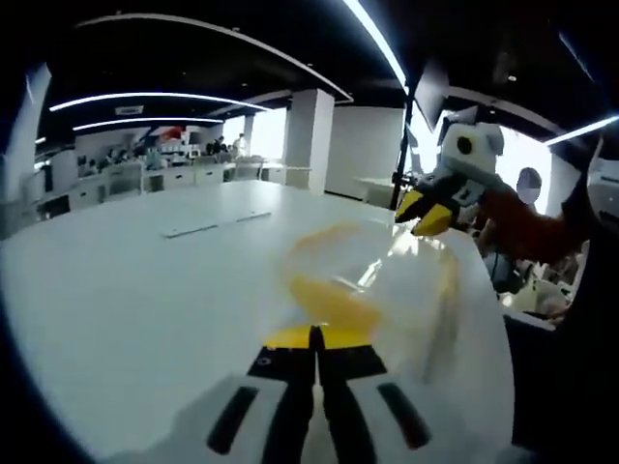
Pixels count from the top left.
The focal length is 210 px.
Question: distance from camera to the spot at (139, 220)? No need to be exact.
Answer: 40 cm

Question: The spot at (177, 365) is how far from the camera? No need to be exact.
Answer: 11 cm

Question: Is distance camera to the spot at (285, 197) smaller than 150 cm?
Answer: yes

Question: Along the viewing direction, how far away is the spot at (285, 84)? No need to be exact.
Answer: 385 cm

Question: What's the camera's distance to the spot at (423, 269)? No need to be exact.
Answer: 33 cm

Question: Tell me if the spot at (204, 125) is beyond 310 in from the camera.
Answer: no

